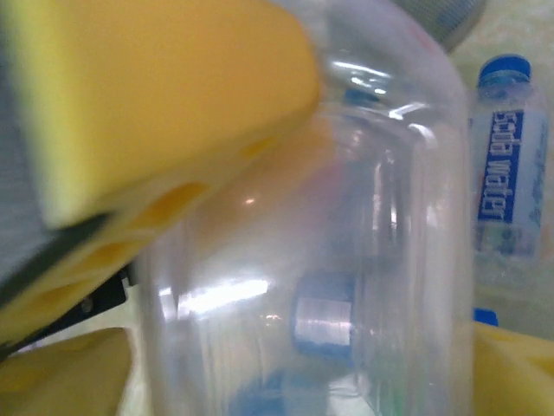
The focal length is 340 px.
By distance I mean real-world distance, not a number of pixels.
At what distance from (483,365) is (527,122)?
179mm

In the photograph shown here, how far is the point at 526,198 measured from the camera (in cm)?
17.8

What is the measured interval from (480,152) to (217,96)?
203 millimetres

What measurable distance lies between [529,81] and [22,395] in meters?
0.308

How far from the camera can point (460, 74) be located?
0.303m

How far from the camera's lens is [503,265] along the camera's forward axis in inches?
8.49

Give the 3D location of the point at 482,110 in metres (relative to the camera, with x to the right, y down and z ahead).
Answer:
(0.130, -0.063, 0.213)

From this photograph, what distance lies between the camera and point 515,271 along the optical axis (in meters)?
0.211

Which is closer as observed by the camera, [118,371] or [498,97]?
[118,371]

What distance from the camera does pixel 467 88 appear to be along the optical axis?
11.49 inches

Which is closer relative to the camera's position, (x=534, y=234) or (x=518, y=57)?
(x=534, y=234)

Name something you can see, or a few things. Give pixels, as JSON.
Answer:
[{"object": "blue-capped soda-water bottle", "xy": [506, 173]}]

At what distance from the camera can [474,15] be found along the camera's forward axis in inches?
12.41

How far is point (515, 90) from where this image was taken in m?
0.225

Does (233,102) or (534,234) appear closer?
(233,102)

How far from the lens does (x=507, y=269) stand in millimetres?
214

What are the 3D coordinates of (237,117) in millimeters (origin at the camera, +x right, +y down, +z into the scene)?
(-6, -12, 45)

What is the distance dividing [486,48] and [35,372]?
379 mm
